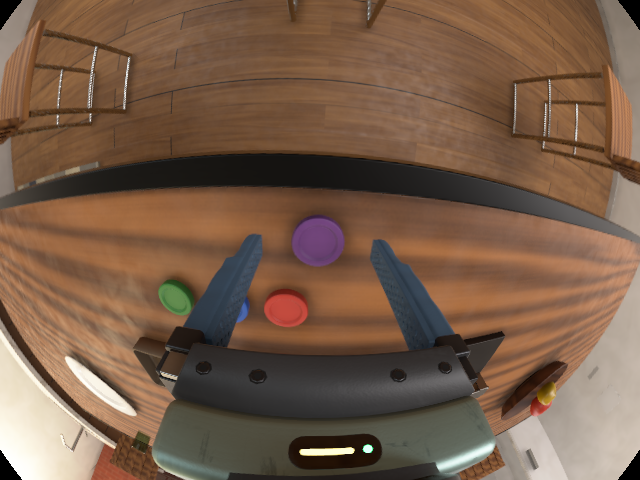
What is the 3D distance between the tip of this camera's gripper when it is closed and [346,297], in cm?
6.8

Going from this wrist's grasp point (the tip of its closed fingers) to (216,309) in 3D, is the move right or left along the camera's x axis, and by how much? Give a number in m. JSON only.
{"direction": "left", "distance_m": 0.041}

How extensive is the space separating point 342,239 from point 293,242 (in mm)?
37

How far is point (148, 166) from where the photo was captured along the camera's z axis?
147 millimetres

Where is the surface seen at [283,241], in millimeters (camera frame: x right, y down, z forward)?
(-29, 1, 184)

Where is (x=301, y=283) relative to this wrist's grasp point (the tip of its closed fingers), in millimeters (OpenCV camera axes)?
(-14, 33, 32)

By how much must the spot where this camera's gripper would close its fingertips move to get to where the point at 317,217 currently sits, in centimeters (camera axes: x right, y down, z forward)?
(0.0, -2.2, -0.1)

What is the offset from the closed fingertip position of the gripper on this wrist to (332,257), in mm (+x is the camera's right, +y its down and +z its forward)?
(12, 8, 11)

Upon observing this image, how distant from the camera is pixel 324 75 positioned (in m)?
0.831

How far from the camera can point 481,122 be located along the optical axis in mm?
902

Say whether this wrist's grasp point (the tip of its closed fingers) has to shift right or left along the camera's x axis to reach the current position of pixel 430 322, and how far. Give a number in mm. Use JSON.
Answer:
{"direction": "right", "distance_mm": 48}

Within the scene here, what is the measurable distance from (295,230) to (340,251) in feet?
0.125

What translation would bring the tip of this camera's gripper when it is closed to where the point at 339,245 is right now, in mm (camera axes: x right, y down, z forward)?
(17, -1, 7)

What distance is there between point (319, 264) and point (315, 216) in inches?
1.51

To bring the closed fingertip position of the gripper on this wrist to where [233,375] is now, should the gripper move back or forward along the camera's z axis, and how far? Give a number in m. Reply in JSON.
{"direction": "back", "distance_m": 0.119}

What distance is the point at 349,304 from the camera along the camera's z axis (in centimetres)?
21.2

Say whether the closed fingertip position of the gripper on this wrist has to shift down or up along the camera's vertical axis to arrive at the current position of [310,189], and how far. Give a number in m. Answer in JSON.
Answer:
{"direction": "up", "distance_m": 0.043}

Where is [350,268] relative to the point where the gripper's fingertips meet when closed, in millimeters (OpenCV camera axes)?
(28, 19, 28)

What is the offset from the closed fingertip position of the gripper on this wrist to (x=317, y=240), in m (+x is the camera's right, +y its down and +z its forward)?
(0.000, -0.005, 0.006)

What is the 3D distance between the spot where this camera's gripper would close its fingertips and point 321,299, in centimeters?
6.4
